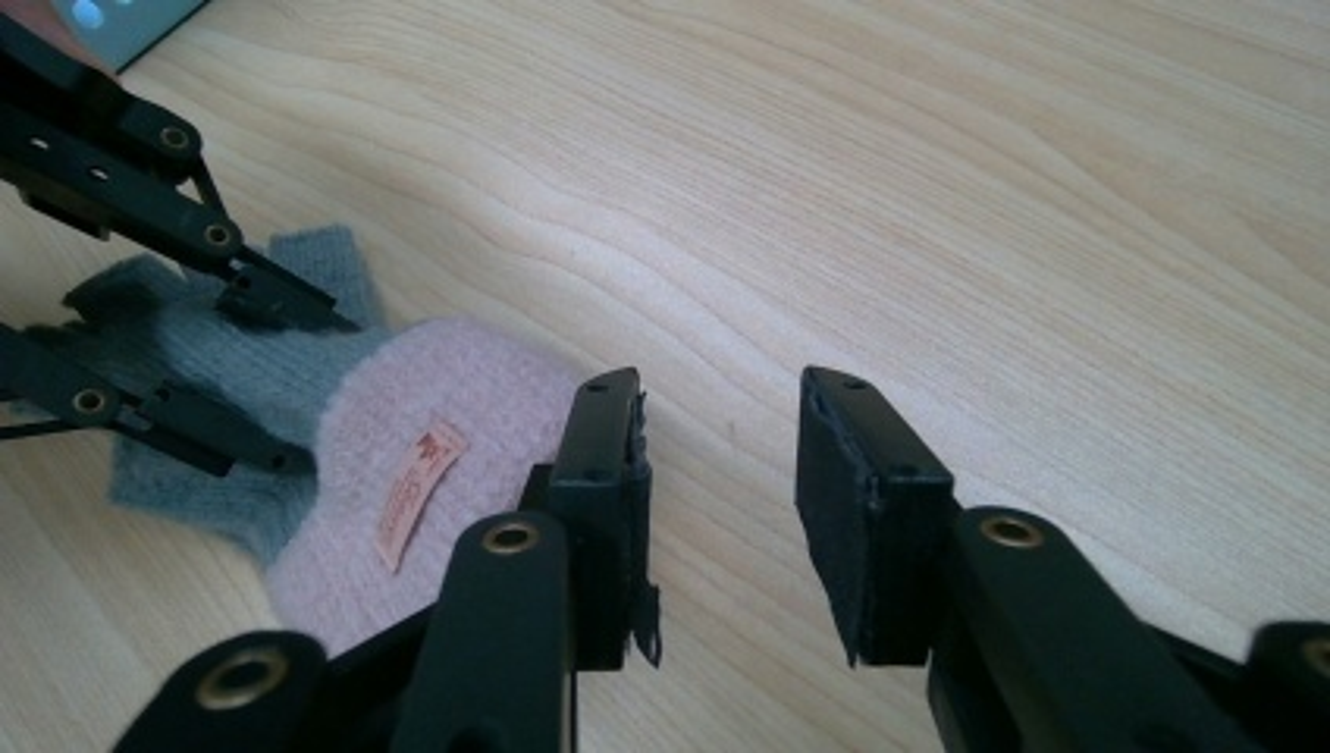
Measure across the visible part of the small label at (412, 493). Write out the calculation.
Real size ≈ 2.9 cm
Edge pixels: (379, 554), (449, 427)
Size in pixels = √((449 - 379)² + (554 - 427)²) = 145 px
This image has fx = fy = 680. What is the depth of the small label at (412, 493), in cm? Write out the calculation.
Distance = focal length · real size / size in pixels = 680 · 2.9 / 145 = 13.6 cm
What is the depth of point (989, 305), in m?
0.186
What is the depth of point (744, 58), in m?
0.238
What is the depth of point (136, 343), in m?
0.184
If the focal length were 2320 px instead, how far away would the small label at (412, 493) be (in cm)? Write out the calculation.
Distance = focal length · real size / size in pixels = 2320 · 2.9 / 145 = 46.4 cm
